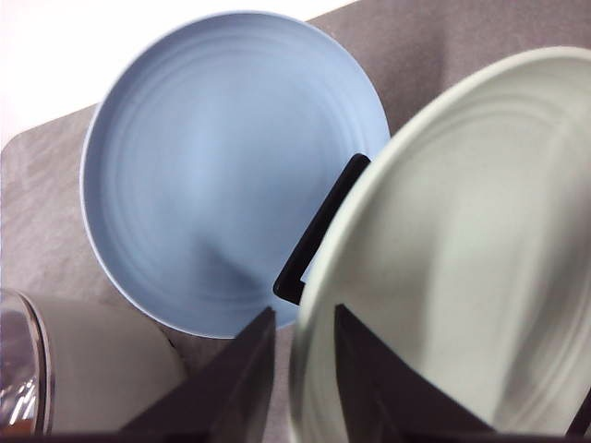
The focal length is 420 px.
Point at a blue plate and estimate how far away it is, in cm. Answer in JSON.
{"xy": [220, 140], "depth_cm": 26.0}
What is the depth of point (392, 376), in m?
0.080
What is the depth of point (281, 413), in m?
0.309
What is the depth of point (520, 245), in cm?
17.1
